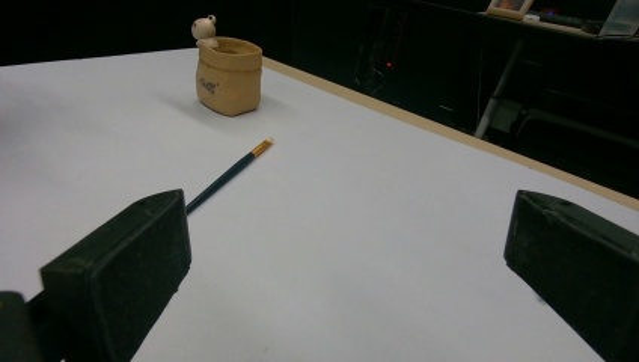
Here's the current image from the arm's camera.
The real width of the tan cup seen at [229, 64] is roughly 7.8 centimeters.
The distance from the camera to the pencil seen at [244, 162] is 31.8 centimeters.
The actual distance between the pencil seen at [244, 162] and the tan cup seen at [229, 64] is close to 12.9 centimeters.
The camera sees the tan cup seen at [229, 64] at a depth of 37.0 centimeters.
